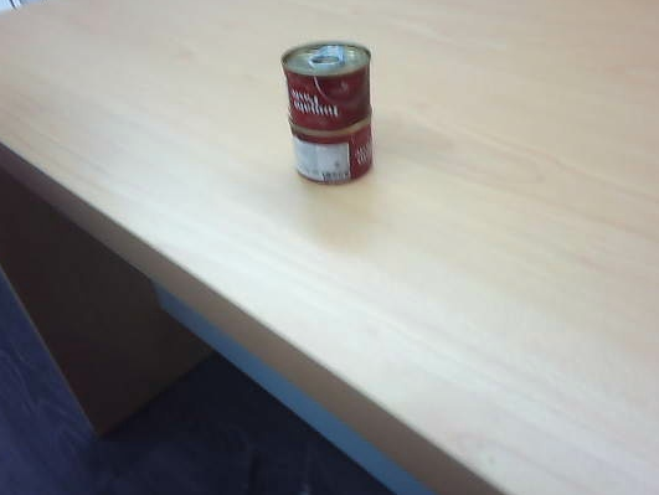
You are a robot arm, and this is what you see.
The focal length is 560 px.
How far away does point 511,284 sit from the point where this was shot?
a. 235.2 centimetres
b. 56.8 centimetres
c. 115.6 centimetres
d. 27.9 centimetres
d
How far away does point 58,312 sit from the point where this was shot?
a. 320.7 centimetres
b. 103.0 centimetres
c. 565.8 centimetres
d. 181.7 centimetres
b
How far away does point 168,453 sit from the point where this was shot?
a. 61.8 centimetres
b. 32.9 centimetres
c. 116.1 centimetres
c
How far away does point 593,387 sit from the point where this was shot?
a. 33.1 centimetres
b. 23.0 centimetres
b
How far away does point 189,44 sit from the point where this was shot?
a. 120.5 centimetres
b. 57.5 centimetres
b
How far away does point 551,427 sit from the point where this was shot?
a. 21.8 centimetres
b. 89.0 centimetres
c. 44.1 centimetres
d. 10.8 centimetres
a
